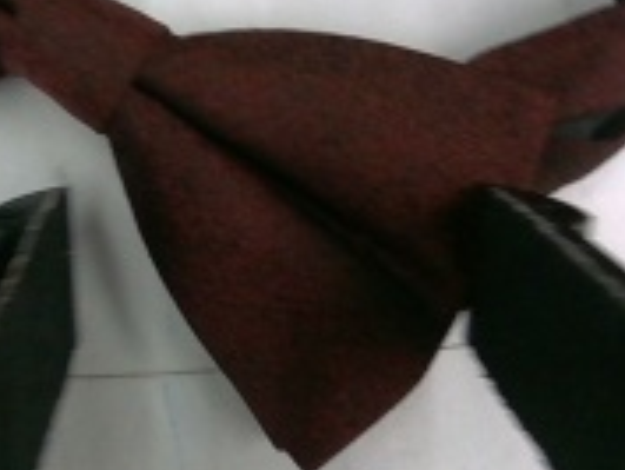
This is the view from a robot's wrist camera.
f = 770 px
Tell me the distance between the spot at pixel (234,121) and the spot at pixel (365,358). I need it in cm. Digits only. 3.2
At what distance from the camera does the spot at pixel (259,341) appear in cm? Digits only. 9.0
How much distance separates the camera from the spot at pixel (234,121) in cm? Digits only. 8.8
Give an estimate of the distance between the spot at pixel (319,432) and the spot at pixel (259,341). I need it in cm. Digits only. 1.3
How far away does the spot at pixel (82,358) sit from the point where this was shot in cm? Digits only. 10.4
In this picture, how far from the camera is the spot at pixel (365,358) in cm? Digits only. 9.3
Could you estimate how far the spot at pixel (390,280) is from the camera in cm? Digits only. 9.5
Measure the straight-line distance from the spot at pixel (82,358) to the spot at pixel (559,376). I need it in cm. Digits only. 6.1
